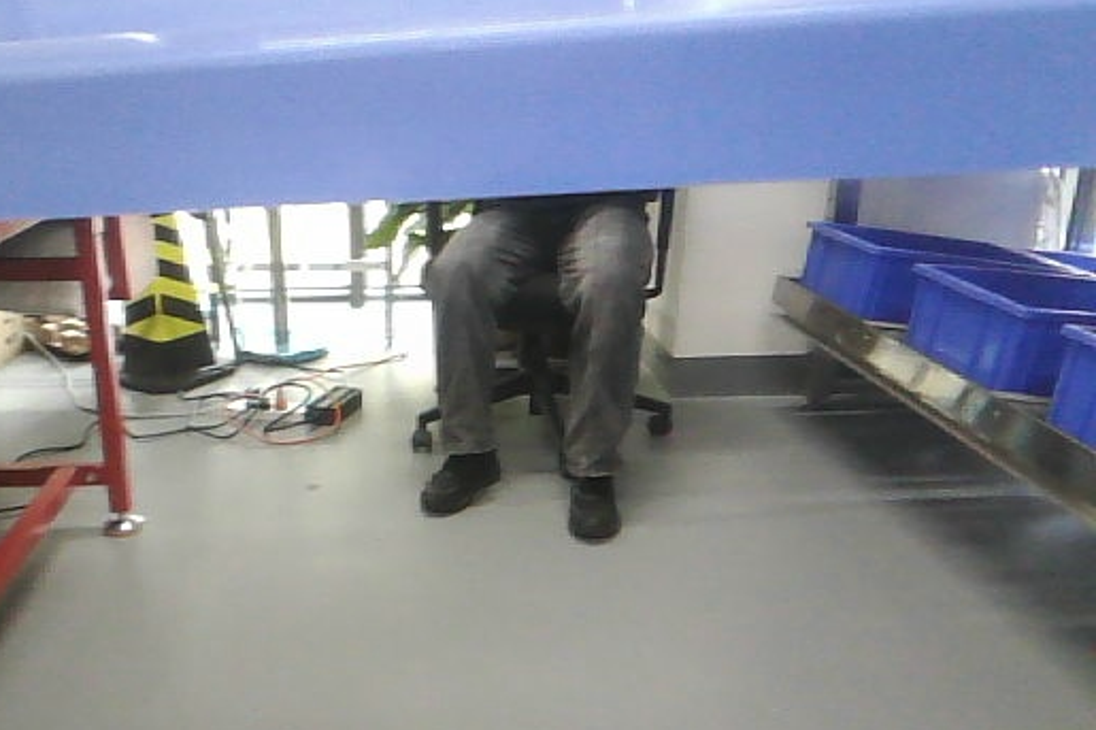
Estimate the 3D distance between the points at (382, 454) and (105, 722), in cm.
114.7
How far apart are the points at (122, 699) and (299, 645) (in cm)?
32.0
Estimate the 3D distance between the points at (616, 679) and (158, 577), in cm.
87.5
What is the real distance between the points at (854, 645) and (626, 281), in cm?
82.2
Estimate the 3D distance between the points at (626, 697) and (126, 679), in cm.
80.9
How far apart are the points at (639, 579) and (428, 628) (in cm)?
40.9
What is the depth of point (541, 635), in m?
1.80
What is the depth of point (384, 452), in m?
2.59
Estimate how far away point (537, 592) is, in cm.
195.6
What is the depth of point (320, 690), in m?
1.68
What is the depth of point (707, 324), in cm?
280.6
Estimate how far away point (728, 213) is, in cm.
270.6
